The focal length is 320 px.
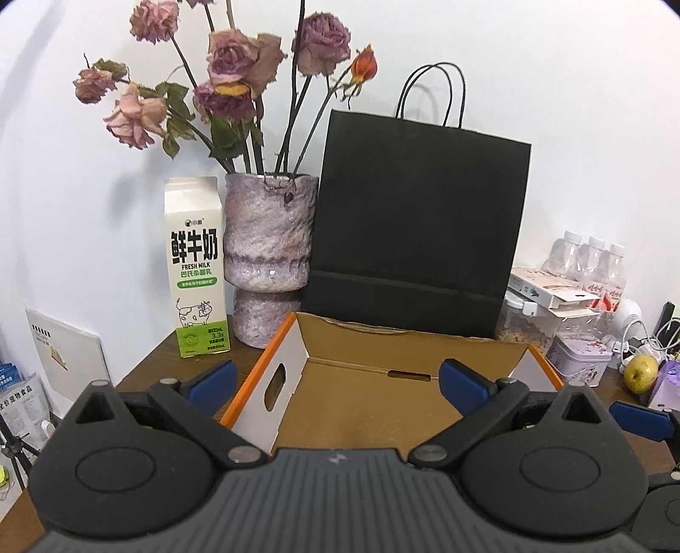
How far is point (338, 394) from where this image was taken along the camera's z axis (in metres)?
0.364

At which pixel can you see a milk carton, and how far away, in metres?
(197, 267), 0.361 metres

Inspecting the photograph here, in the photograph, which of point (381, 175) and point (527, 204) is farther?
point (527, 204)

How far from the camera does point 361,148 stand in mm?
347

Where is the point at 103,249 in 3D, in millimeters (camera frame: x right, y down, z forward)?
(-510, -73, 547)

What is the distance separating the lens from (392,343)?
39.5cm

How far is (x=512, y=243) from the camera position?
1.134 ft

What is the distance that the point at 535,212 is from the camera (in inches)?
17.43

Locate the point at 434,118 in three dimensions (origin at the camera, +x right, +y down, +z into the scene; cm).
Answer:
(14.6, -24.9, 41.7)

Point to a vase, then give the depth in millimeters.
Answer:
[269, 246], 373 millimeters

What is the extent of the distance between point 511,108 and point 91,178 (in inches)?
31.97

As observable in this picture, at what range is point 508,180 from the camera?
0.324m

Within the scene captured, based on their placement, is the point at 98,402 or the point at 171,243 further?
the point at 171,243

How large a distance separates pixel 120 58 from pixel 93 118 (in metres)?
0.143

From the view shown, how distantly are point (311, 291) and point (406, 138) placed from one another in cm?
22.2

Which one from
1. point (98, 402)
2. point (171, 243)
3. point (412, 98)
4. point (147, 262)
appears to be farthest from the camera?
point (147, 262)

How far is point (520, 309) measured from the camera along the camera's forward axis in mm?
369

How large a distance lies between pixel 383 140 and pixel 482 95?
216mm

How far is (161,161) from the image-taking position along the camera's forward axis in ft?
1.565
